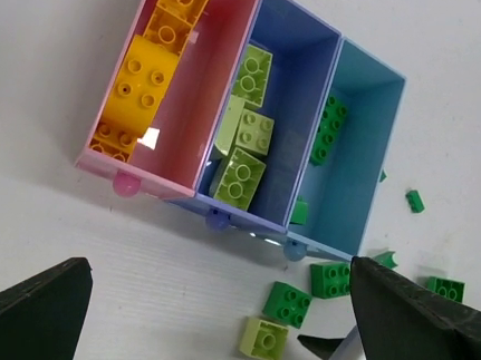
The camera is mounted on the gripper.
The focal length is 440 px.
Do the gripper's fingertips sit within 140 mm of the purple-blue bin seen at 298,69, measured in a straight line? -> No.
On the image's horizontal axis, does the purple-blue bin seen at 298,69 fall left or right of the pink bin seen at 220,19? -> Right.
